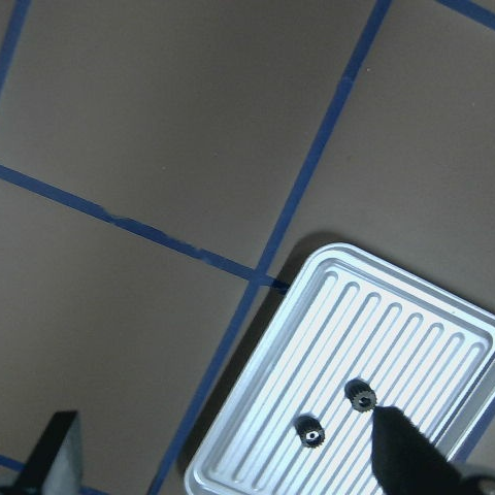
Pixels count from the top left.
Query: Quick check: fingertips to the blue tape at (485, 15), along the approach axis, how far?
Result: 20.9 centimeters more.
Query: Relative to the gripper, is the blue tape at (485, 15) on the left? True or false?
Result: False.
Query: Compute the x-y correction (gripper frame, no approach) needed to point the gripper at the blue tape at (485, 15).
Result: It's 20.2 centimeters to the right and 20.6 centimeters up.
